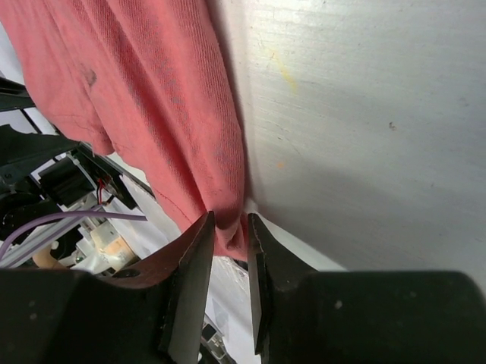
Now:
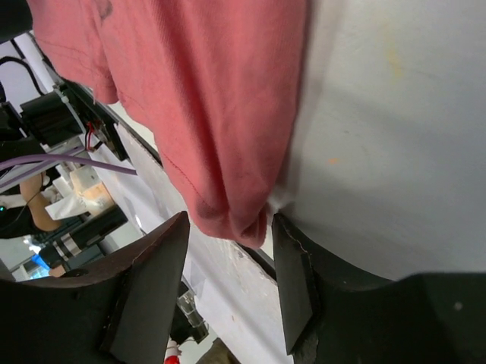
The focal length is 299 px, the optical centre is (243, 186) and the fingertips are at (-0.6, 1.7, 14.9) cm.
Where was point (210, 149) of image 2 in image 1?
[187, 175]
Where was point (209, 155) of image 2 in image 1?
[187, 180]
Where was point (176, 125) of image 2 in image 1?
[158, 161]
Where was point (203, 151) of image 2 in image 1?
[183, 178]
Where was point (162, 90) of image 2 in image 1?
[143, 133]
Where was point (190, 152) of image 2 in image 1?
[173, 182]
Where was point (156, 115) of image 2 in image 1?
[143, 156]
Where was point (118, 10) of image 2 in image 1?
[100, 77]
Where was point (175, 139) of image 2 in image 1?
[160, 173]
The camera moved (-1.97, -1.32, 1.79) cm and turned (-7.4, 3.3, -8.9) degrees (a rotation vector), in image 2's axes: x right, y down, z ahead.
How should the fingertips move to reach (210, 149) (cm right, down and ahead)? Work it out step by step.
In image 1: (187, 175)
Lens distortion: small
Corrected for the turn = (187, 175) rotated by (7.4, -3.3, 8.9) degrees = (174, 125)
Shift in x = 174 − 210 = -36 px
Pixels from centre = 174 − 243 = -69 px
Depth = (focal length × move right − pixels from centre × move ahead) ÷ shift = (299 × (-1.97) − (-69) × 1.79) ÷ (-36) = (-589.03 − (-123.51)) ÷ (-36) = -465.52 ÷ (-36) = 12.9 cm
Right of the camera = (x − centre x) × depth ÷ focal length = (210 − 243) × 12.9 ÷ 299 = -1.4 cm
Down from the camera = (y − centre y) × depth ÷ focal length = (149 − 186) × 12.9 ÷ 299 = -1.6 cm
Offset = (right, down, depth) − fingertips = (-1.4, -1.6, 12.9) − (-0.6, 1.7, 14.9) = (-0.8, -3.3, -2.0) cm
Would closing now pinch that exact spot? no
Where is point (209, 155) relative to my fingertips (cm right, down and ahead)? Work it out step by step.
In image 1: (187, 180)
Lens distortion: small
Corrected for the turn = (187, 180) rotated by (7.4, -3.3, 8.9) degrees = (173, 131)
Shift in x = 173 − 209 = -36 px
Pixels from centre = 173 − 243 = -70 px
Depth = (focal length × move right − pixels from centre × move ahead) ÷ shift = (299 × (-1.97) − (-70) × 1.79) ÷ (-36) = (-589.03 − (-125.3)) ÷ (-36) = -463.73 ÷ (-36) = 12.9 cm
Right of the camera = (x − centre x) × depth ÷ focal length = (209 − 243) × 12.9 ÷ 299 = -1.5 cm
Down from the camera = (y − centre y) × depth ÷ focal length = (155 − 186) × 12.9 ÷ 299 = -1.3 cm
Offset = (right, down, depth) − fingertips = (-1.5, -1.3, 12.9) − (-0.6, 1.7, 14.9) = (-0.9, -3.0, -2.0) cm
Would closing now pinch that exact spot? no
